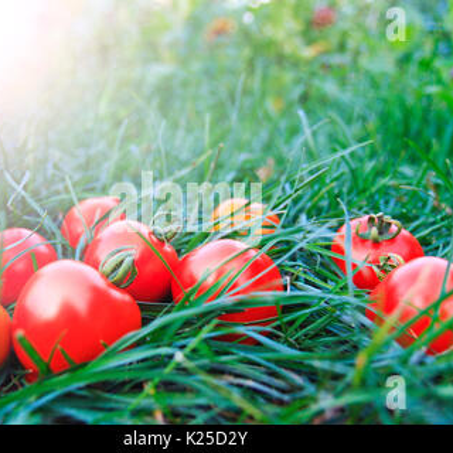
camera range to the ripe red tomato at [71, 316] = 0.33m
the ripe red tomato at [71, 316] est. width = 0.06m
